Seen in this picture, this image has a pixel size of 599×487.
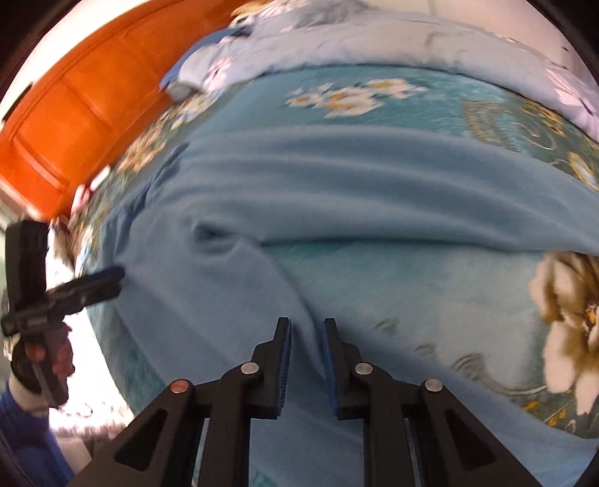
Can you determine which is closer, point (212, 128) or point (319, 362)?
point (319, 362)

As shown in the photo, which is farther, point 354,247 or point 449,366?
point 354,247

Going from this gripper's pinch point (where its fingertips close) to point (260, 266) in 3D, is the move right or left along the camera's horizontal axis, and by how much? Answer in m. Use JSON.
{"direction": "left", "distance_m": 0.032}

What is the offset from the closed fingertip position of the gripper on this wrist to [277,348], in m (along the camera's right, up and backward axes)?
(-0.012, 0.002, 0.039)

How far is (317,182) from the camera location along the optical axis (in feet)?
0.621

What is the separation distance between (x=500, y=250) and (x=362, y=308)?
112 millimetres

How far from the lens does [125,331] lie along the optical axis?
207 mm

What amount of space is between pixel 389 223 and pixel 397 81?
0.983ft

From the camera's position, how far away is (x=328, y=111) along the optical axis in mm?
264

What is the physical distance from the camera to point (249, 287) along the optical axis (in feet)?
0.526

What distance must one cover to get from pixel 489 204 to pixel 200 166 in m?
0.324

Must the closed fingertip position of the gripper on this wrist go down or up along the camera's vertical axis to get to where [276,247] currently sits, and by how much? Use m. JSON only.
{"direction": "up", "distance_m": 0.050}

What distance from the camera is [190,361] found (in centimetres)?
15.3

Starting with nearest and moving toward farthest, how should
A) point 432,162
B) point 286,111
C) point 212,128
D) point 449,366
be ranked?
point 449,366 → point 432,162 → point 286,111 → point 212,128

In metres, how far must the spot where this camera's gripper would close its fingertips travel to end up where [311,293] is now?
0.032

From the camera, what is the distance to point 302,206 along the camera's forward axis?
17.3 cm

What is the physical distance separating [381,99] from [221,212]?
0.261m

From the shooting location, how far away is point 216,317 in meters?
0.159

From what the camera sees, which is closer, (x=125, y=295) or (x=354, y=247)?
(x=354, y=247)

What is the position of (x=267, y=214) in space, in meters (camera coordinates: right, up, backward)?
(-0.029, 0.040, -0.180)

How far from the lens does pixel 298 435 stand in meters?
0.110

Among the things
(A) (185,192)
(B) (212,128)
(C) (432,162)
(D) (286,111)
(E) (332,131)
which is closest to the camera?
(C) (432,162)

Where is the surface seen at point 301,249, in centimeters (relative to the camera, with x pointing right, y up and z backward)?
(-0.2, 1.1, -17.3)

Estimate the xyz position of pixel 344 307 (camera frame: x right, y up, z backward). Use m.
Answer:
(0.026, -0.028, -0.144)

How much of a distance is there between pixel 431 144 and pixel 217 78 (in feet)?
2.214

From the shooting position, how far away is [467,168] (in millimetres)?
145

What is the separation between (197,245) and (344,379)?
0.565 ft
